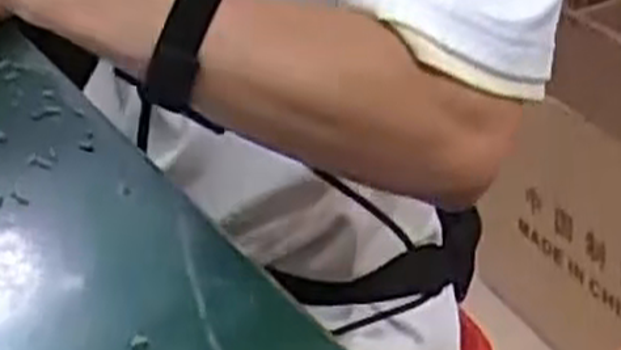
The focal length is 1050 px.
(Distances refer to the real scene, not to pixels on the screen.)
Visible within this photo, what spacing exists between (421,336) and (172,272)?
0.853 feet

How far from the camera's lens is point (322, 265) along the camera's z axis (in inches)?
26.62

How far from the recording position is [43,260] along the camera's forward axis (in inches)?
20.38

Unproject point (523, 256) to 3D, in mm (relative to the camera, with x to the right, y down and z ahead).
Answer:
(283, 108, 1416)

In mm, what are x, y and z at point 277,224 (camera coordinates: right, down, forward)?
(-21, 32, 666)

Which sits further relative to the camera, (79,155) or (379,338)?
(379,338)

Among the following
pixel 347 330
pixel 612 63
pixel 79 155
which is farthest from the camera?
pixel 612 63

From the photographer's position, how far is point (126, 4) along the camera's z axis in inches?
18.82

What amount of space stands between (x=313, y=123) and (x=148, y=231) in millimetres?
102

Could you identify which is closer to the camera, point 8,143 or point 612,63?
point 8,143

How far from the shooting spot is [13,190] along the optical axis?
1.904 feet

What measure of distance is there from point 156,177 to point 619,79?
2.098 ft

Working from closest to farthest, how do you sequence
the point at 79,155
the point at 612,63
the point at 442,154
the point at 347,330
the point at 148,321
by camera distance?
the point at 148,321
the point at 442,154
the point at 79,155
the point at 347,330
the point at 612,63

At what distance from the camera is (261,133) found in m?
0.518

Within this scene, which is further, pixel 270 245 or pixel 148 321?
pixel 270 245

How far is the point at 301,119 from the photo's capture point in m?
0.500

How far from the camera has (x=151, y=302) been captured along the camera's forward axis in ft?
1.559

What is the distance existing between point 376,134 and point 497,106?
60 mm

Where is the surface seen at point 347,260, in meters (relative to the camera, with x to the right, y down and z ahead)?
(0.024, 0.054, 0.671)

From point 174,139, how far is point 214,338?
0.796 ft

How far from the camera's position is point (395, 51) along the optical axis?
48.4 cm

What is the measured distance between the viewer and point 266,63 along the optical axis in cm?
47.6

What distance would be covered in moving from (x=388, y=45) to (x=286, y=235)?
0.723 ft
